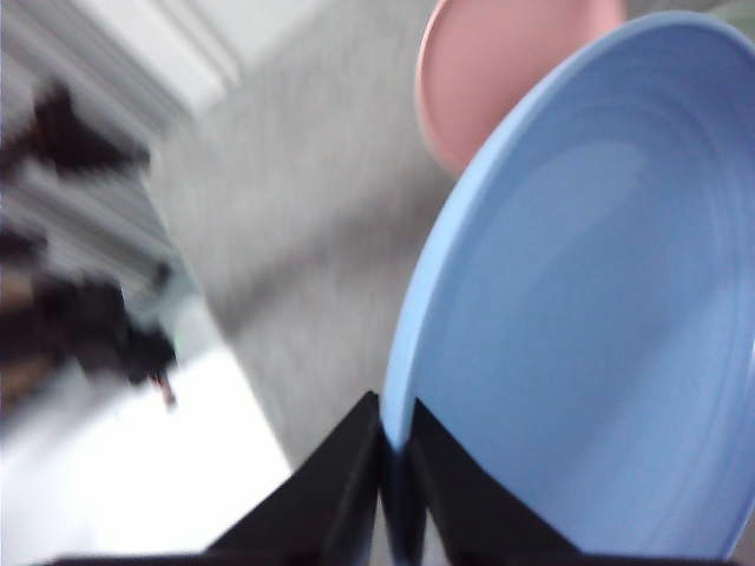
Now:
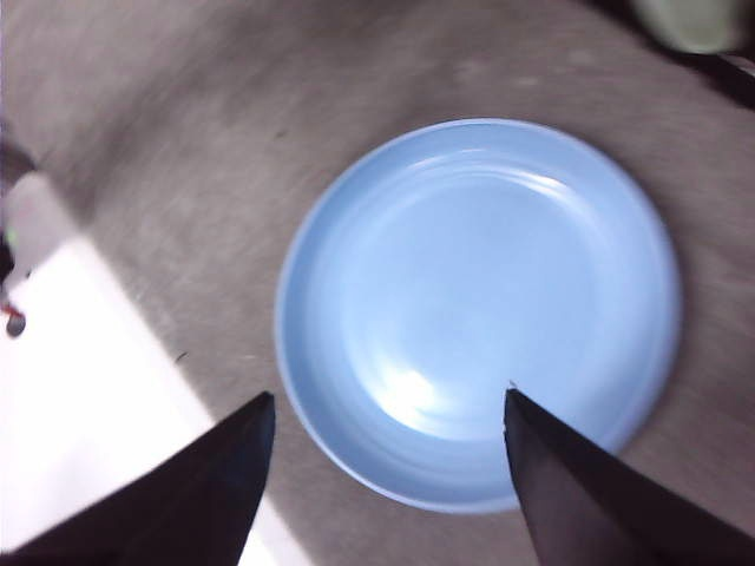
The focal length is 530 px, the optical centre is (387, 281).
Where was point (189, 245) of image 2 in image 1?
[301, 367]
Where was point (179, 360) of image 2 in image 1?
[283, 448]
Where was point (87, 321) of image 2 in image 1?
[222, 410]
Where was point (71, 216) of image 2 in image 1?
[220, 331]
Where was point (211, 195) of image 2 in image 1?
[321, 334]
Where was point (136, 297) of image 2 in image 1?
[259, 398]
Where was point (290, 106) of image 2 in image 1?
[384, 282]
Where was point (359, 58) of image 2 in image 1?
hidden
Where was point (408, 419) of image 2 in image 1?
hidden
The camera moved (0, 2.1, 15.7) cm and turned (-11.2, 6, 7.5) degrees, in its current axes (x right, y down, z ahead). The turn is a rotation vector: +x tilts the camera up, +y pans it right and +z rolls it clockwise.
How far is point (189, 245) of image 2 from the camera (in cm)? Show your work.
Same point in image 1: (301, 367)
Lens distortion: small
Without the rotation = (301, 367) rotated by (11.2, -6, -7.5) degrees = (250, 278)
Disparity in x = 250 − 189 = 61 px
Pixels from centre = 250 − 387 = -137 px
Depth = (focal length × move right − pixels from centre × move ahead) ÷ disparity = (530 × 0 − (-137) × 15.7) ÷ 61 = (0 − (-2150.9)) ÷ 61 = 2150.9 ÷ 61 = 35.3 cm
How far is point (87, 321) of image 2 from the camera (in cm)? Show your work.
Same point in image 1: (222, 410)
Lens distortion: small
Without the rotation = (222, 410) rotated by (11.2, -6, -7.5) degrees = (177, 331)
Disparity in x = 177 − 87 = 90 px
Pixels from centre = 177 − 387 = -210 px
Depth = (focal length × move right − pixels from centre × move ahead) ÷ disparity = (530 × 0 − (-210) × 15.7) ÷ 90 = (0 − (-3297)) ÷ 90 = 3297 ÷ 90 = 36.6 cm
